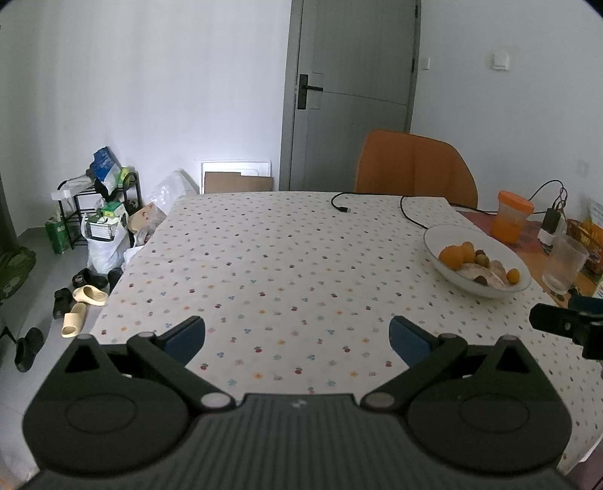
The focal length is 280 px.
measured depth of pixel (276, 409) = 55 millimeters
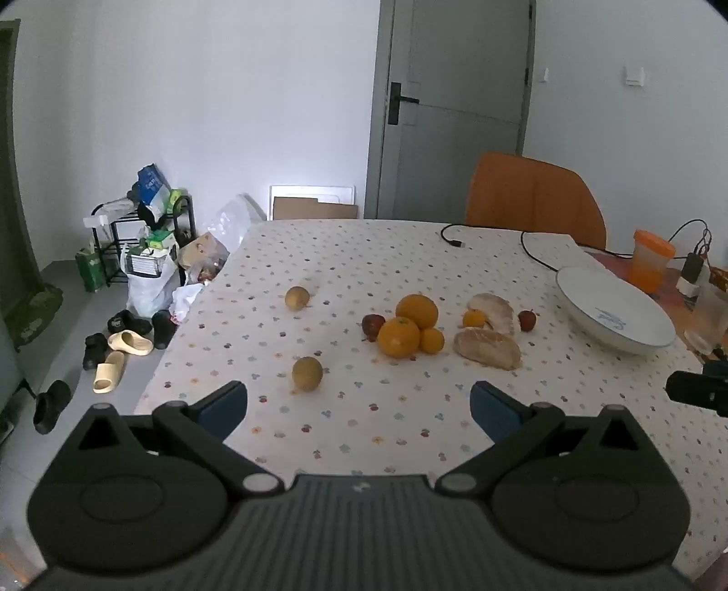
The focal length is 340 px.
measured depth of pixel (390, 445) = 233 millimeters
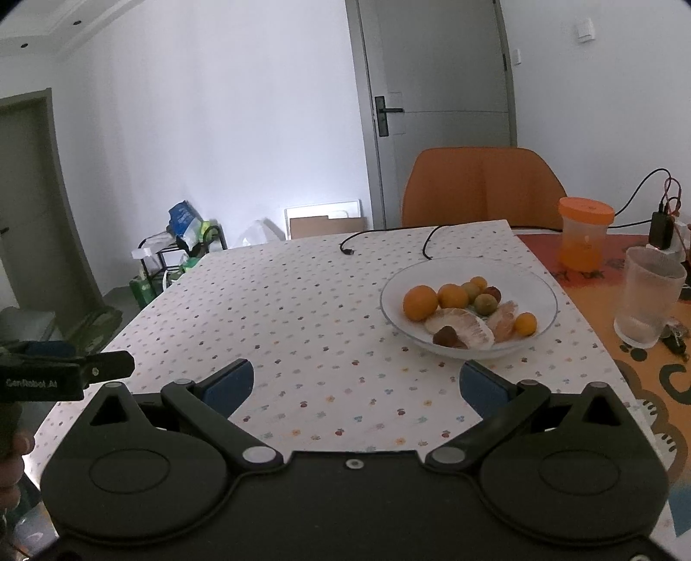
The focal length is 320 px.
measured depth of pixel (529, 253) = 498 millimeters
